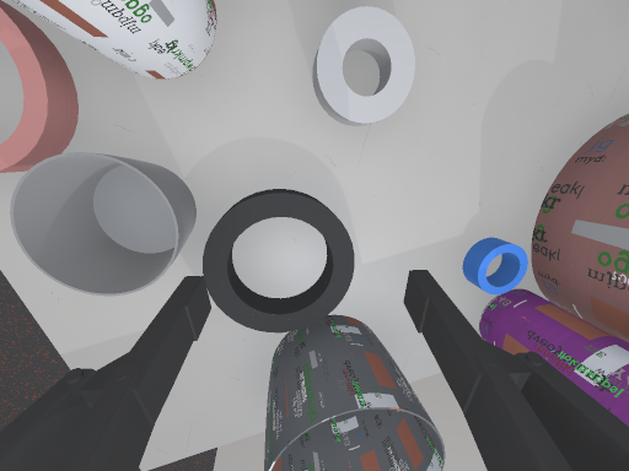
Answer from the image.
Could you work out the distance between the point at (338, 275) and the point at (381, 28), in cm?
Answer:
16.2 centimetres
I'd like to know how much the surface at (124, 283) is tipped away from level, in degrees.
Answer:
86°
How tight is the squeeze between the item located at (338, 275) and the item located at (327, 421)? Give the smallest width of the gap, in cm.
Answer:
0.9 centimetres
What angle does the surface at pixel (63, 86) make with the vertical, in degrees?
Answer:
0°
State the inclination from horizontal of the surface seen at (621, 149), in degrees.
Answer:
87°
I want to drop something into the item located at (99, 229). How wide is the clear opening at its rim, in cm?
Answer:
7.3 centimetres
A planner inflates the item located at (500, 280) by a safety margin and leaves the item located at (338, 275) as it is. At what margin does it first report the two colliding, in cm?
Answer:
11.1 centimetres
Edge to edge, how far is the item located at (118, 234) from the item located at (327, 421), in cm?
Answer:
10.8 centimetres
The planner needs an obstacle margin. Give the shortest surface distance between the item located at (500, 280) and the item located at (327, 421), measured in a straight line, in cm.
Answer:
9.7 centimetres
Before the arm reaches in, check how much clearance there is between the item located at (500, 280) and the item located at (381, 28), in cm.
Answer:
14.0 centimetres
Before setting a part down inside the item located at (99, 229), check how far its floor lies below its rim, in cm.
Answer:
5.1 centimetres
